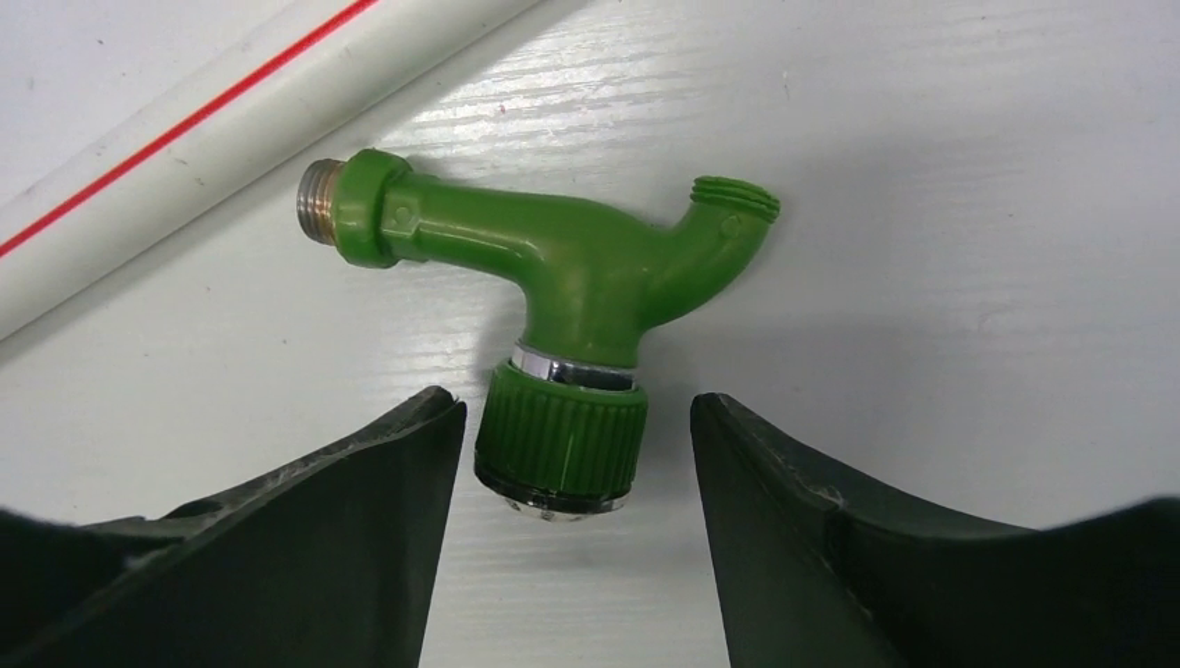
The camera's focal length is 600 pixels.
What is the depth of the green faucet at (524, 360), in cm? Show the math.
Physical size ≈ 7.0 cm
Endpoints: (513, 507), (538, 195)
Size in pixels = √((538 - 513)² + (507 - 195)²) = 313 px
Depth = focal length · physical size / size in pixels = 600 · 7.0 / 313 = 13.4 cm
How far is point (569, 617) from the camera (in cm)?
18.6
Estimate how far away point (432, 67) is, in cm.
14.4
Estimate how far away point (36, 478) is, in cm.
19.4
